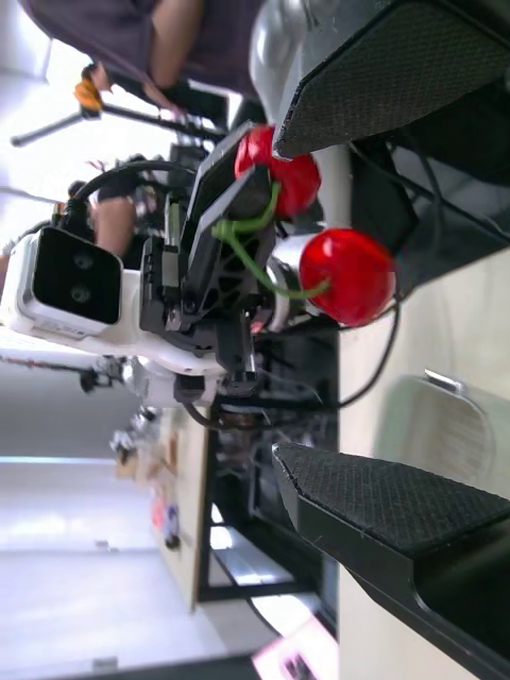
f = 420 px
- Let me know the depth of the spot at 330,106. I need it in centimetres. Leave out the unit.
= 8.1
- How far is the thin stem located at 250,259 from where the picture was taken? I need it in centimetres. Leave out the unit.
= 14.1
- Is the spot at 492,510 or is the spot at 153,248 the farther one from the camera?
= spot at 153,248
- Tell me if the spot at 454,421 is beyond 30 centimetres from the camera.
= yes
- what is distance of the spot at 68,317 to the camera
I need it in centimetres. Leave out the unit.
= 18.3
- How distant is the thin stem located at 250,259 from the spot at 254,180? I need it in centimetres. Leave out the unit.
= 2.8
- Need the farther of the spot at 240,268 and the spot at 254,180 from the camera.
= spot at 240,268
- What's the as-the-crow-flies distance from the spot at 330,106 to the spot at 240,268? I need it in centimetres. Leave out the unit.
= 8.4
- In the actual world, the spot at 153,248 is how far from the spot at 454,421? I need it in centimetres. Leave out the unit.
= 38.5
